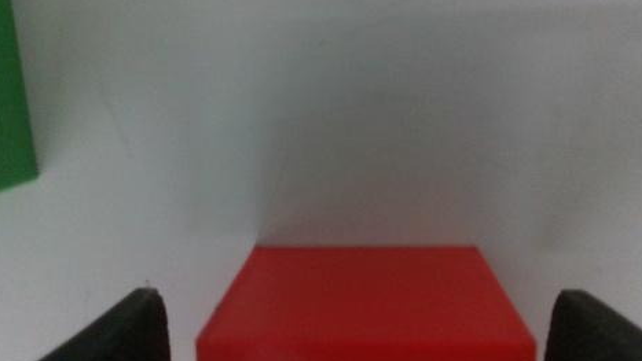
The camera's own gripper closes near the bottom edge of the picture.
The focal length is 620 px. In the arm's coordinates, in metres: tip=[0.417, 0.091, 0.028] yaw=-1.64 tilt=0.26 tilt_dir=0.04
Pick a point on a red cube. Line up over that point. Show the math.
Red cube: at (356, 334)
Going straight down, the gripper lands at: (351, 346)
Gap right in the image ≈ 0.000 m
Gap up in the image ≈ 0.012 m
Image right, in the arm's axes = (cos(yaw), sin(yaw)) = (cos(-1.64), sin(-1.64)) = (-0.069, -0.998)
Image up, in the arm's axes = (-sin(yaw), cos(yaw)) = (0.998, -0.069)
Move = gap right * image right + gap up * image up = 0.000 * (-0.069, -0.998) + 0.012 * (0.998, -0.069) = (0.012, -0.001) m
Goal = tip + move = (0.417, 0.091) + (0.012, -0.001) = (0.429, 0.090) m
Length of the move = sqrt(0.012^2 + (-0.001)^2) = 0.012 m
Lined up before moving (within 0.02 m)? 0.012 < 0.02, so yes
